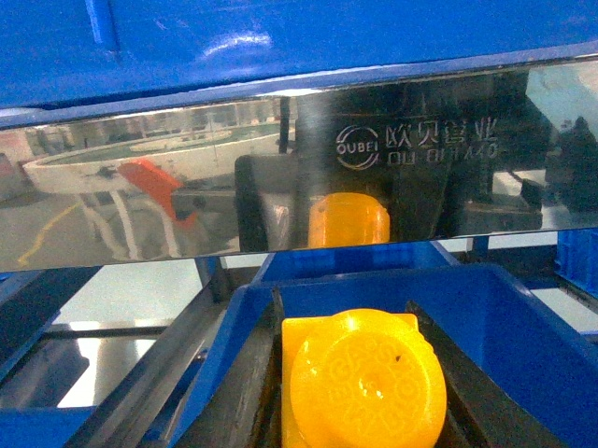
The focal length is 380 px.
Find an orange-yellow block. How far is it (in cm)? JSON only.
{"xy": [364, 383], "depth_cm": 6.6}
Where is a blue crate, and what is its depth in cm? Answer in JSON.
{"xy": [523, 318], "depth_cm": 42.6}
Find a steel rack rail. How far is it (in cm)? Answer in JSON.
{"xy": [420, 168], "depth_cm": 13.7}
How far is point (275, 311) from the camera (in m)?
0.09
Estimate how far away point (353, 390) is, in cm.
6.6
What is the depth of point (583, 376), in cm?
32.7
